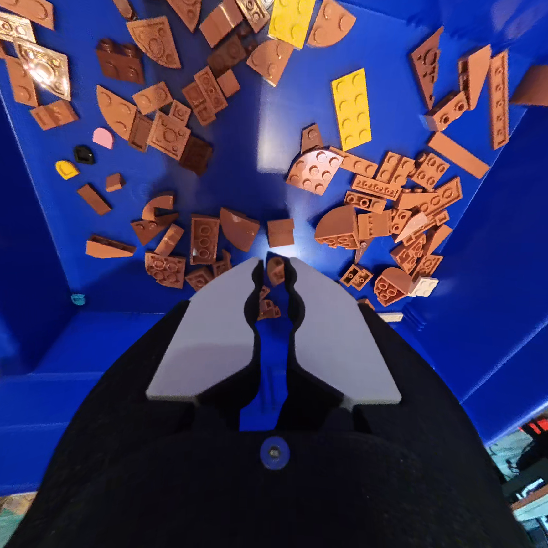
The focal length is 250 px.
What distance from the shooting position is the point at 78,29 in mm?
103

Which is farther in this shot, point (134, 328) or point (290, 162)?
point (134, 328)

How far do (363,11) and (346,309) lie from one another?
0.13 meters

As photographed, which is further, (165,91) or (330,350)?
(165,91)

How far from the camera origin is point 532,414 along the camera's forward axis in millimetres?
139

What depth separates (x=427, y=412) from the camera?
0.06 m

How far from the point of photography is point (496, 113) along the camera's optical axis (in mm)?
141

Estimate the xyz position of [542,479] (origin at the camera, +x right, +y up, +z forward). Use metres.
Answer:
(1.684, -1.291, 1.556)

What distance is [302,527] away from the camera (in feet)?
0.13

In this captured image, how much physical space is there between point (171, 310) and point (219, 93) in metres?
0.10

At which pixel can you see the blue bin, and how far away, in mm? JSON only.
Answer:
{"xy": [72, 351], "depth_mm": 158}

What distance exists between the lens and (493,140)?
149mm

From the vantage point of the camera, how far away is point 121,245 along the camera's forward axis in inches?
6.08

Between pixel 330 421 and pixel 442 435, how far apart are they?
0.083ft

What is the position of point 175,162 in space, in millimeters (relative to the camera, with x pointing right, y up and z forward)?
(-52, 59, 135)

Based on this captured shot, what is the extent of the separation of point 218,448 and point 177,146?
0.13 meters

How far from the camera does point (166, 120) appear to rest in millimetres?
122

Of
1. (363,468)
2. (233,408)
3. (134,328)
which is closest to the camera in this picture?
(363,468)
